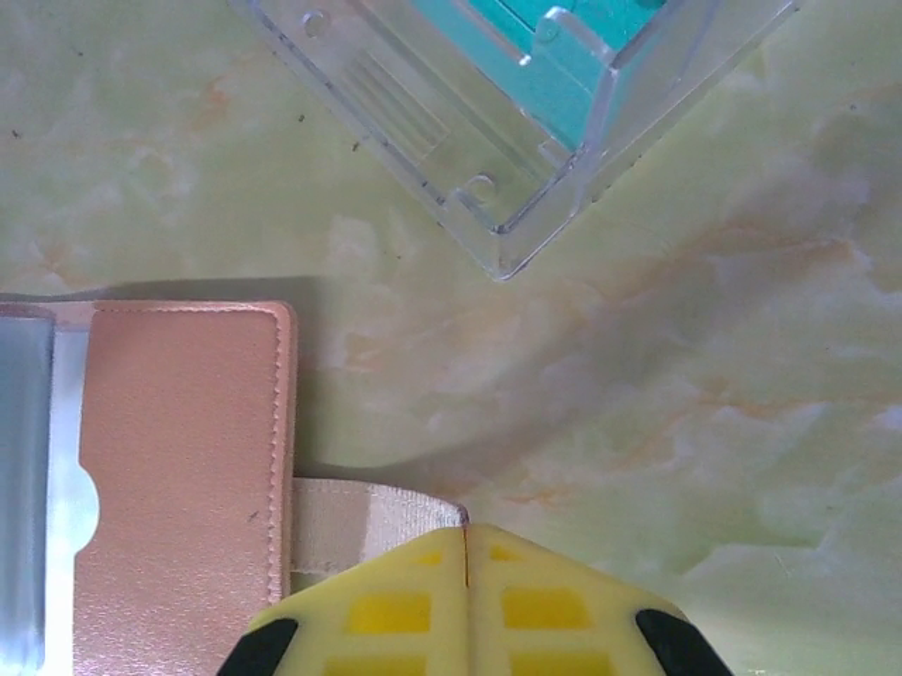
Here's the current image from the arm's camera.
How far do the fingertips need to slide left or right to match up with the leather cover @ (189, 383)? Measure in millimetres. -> 66 mm left.
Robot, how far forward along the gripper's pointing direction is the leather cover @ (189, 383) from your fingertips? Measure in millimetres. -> 46 mm.
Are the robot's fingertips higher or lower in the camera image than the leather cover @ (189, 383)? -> Lower.
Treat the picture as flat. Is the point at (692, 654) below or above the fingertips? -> Below.
